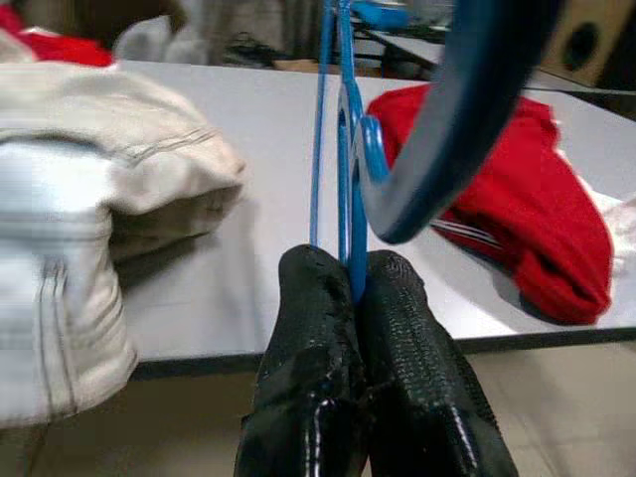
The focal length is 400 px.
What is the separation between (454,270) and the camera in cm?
29.7

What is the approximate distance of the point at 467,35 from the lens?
0.171 feet

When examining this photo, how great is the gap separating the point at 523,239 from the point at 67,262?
26.8cm

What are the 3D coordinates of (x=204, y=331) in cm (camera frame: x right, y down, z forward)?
(-6.5, 5.5, 22.7)

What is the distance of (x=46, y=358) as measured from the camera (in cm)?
14.3

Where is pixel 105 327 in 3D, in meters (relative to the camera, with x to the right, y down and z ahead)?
(-0.085, 0.037, 0.160)

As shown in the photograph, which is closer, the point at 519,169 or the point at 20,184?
the point at 20,184

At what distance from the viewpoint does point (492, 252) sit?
306 millimetres

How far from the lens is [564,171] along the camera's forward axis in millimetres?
357

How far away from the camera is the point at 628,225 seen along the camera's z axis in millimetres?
326

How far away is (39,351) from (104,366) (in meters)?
0.026

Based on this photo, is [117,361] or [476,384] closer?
[476,384]

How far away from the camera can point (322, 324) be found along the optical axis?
2.51 inches

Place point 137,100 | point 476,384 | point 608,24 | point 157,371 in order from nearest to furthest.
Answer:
point 476,384, point 157,371, point 137,100, point 608,24

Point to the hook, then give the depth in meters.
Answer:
(467, 109), 0.052 meters

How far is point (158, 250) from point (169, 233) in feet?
0.069

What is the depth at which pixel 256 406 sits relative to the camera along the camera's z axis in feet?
0.194

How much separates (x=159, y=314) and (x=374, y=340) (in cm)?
19.7
